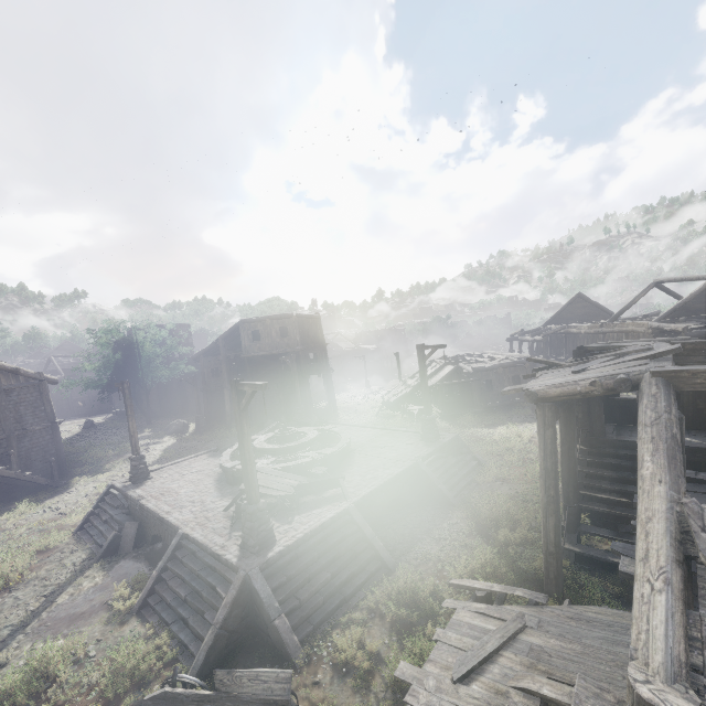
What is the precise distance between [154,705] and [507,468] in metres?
15.0

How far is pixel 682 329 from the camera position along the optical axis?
2280cm

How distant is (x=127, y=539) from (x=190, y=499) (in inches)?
107

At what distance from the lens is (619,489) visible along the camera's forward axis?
34.4 feet

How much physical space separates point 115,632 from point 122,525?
554 cm

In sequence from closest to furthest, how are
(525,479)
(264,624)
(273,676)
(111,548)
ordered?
(273,676)
(264,624)
(111,548)
(525,479)

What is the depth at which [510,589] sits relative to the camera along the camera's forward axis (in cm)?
734

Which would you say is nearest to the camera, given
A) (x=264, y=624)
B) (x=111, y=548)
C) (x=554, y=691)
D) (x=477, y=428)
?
(x=554, y=691)

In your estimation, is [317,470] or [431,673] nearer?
[431,673]

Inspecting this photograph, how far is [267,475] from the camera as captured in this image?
13.2 m

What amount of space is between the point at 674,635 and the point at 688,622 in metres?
0.29

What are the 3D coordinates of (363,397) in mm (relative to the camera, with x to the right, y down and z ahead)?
(1288, 5490, 43375)

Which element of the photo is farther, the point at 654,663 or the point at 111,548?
the point at 111,548

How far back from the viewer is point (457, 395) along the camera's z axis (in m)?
31.0

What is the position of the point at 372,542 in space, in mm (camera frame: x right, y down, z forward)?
(601, 5887, 10984)

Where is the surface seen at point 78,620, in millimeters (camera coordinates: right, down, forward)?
(-7875, 7685, 10141)

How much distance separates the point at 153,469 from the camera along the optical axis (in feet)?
59.0

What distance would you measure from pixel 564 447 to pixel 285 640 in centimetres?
892

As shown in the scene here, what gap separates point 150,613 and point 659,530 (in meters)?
12.2

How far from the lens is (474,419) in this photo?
2567 cm

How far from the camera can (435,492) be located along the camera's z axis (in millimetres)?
14328

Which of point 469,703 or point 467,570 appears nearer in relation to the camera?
point 469,703

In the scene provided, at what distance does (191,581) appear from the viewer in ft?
32.1
